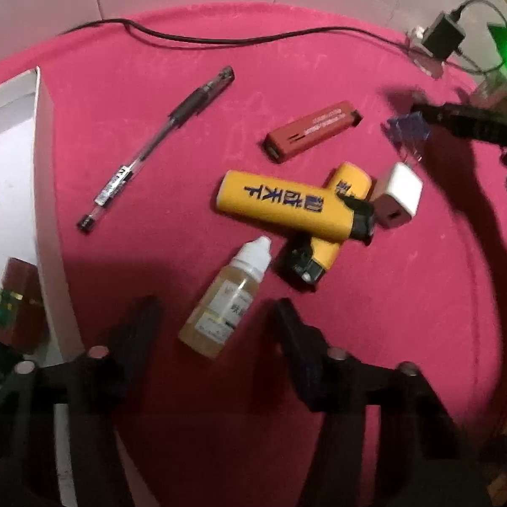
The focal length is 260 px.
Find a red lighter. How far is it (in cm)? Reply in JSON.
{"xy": [312, 130], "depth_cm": 14.0}
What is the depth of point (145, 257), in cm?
12.9
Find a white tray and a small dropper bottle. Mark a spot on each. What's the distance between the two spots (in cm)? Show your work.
White tray: at (44, 177), depth: about 11.2 cm
Small dropper bottle: at (228, 303), depth: about 10.8 cm
Offset in the image plane: about 11.2 cm
Depth offset = 11.2 - 10.8 = 0.4 cm
Straight-line distance = sqrt(offset in the image plane^2 + depth offset^2) = sqrt(11.2^2 + 0.4^2) = 11.2 cm
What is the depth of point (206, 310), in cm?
10.7
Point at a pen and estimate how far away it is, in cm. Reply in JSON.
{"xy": [156, 147], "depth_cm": 14.2}
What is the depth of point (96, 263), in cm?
12.6
